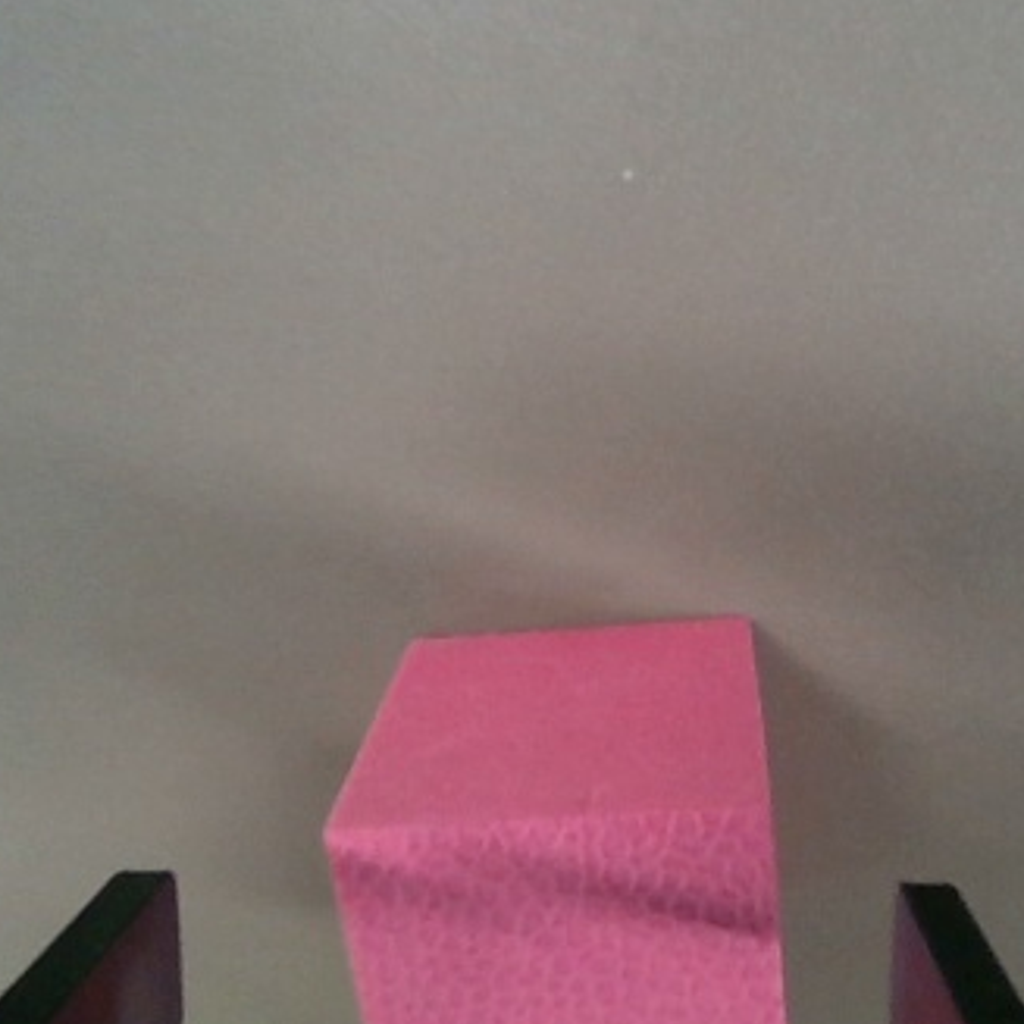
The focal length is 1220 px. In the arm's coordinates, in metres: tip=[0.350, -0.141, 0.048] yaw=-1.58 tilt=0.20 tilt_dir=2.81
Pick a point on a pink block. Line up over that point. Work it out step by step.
Pink block: at (552, 815)
Spot straight below the gripper: (538, 938)
Offset right in the image ≈ 0.003 m
Offset up in the image ≈ 0.018 m
Image right, in the arm's axes = (cos(yaw), sin(yaw)) = (cos(-1.58), sin(-1.58)) = (-0.009, -1.000)
Image up, in the arm's axes = (-sin(yaw), cos(yaw)) = (1.000, -0.009)
Move = offset right × image right + offset up × image up = 0.003 × (-0.009, -1.000) + 0.018 × (1.000, -0.009) = (0.018, -0.003) m
Goal = tip + move = (0.350, -0.141) + (0.018, -0.003) = (0.368, -0.144) m
Length of the move = √(0.018² + (-0.003)²) = 0.018 m
Lined up to begin with (within 0.02 m)? 0.018 < 0.02, so yes
